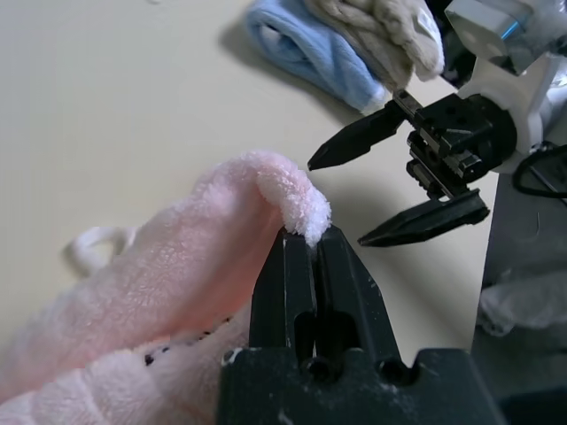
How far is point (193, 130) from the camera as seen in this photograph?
0.918 feet

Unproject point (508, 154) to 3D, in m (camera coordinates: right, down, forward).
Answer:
(0.158, -0.042, 0.237)

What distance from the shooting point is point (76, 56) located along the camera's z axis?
0.890 feet

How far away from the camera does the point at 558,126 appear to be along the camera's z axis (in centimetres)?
23.4

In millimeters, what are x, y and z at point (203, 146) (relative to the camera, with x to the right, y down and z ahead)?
(-60, -54, 276)

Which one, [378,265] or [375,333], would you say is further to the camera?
[378,265]

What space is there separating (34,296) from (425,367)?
197 millimetres

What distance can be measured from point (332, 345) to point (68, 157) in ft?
0.722

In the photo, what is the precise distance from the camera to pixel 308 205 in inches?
4.76

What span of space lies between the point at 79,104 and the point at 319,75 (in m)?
0.228

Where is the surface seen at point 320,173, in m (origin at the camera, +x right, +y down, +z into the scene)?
(0.036, -0.036, 0.311)

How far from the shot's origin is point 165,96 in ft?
0.939

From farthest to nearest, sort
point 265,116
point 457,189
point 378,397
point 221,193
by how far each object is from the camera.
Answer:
point 265,116
point 457,189
point 221,193
point 378,397

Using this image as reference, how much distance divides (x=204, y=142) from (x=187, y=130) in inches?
0.65

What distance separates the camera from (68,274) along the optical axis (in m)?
0.195

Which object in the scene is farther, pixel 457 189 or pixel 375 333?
pixel 457 189

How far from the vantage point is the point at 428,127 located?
230 millimetres

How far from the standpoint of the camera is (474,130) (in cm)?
22.1

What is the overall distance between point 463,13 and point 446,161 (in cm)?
8.6

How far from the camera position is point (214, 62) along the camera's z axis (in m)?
0.331

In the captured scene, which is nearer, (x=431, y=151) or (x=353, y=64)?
(x=431, y=151)

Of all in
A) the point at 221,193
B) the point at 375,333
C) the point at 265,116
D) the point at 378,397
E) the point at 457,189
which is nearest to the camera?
the point at 378,397

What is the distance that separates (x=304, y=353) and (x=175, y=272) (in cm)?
7.5
